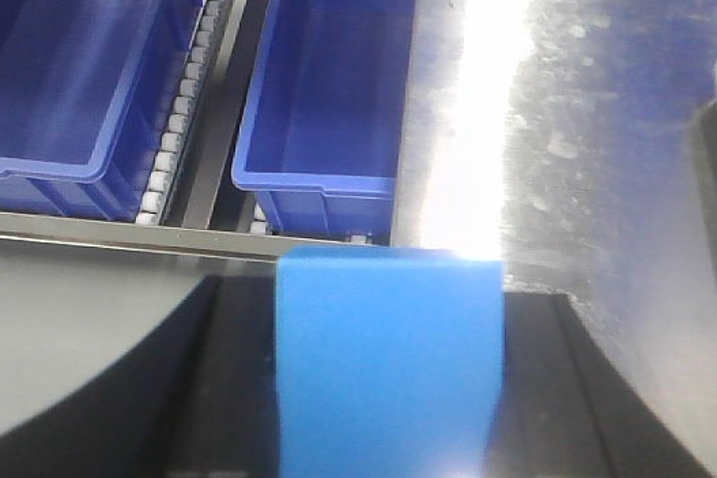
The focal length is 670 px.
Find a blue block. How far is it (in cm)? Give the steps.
Position in the image: (392, 371)
Opposite edges: (275, 369), (502, 369)
Size in pixels = 502 - 275 = 227 px
Physical size ≈ 3.2 cm
Distance from the camera = focal length × physical size / size in pixels = 670 × 3.2 / 227 = 9.4 cm
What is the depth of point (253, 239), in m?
0.895
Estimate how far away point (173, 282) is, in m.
1.050
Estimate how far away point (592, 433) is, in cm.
8.0
